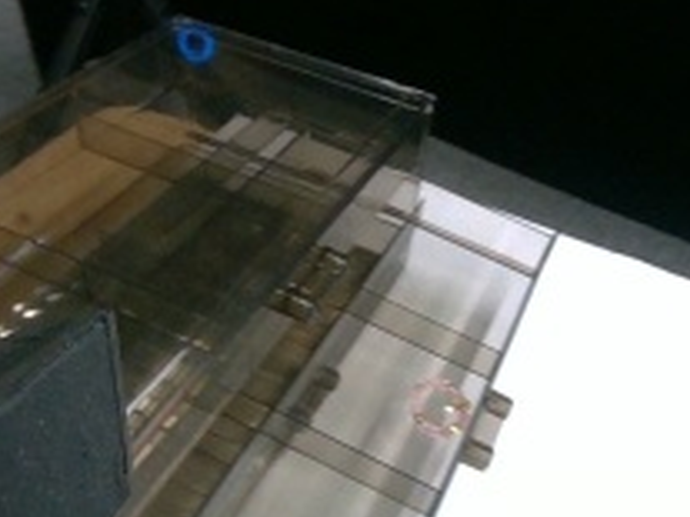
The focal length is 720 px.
What depth does the camera see pixel 351,105 at?
1. 25.1 inches 2. 13.2 inches 3. 6.9 inches
Answer: 2
What depth does the camera see pixel 305,481 at?
1. 27.3 inches 2. 11.5 inches 3. 17.7 inches
Answer: 2
What depth does the camera see pixel 5,68 at?
1. 125.4 inches 2. 67.5 inches 3. 232.9 inches
Answer: 2
What depth does the camera see pixel 508,298 at?
1. 45.0 inches 2. 14.9 inches 3. 25.9 inches
Answer: 2
What depth does the camera see pixel 88,25 at?
1. 53.8 inches 2. 32.7 inches 3. 19.8 inches 4. 12.0 inches
Answer: 1
What depth does the camera see pixel 265,321 at?
1. 4.6 inches 2. 13.4 inches 3. 9.4 inches 4. 6.6 inches
Answer: 3
